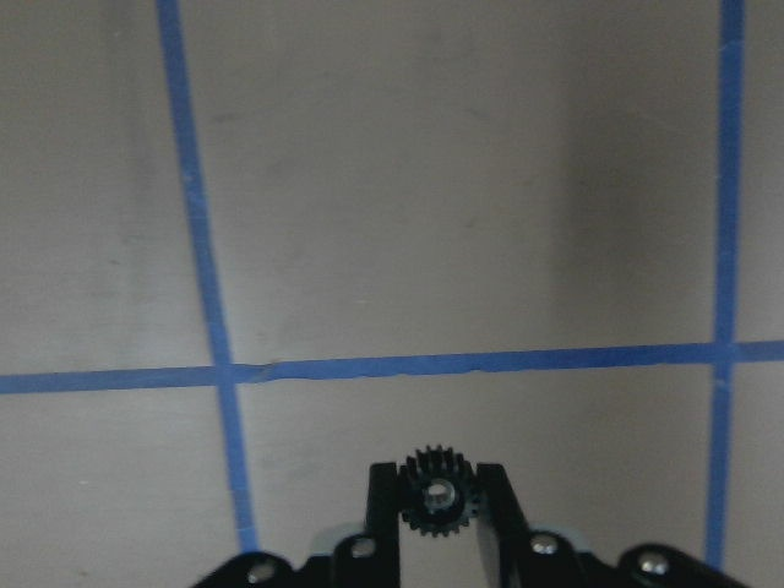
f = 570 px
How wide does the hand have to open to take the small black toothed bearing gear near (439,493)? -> About 18 millimetres, judging by the image.
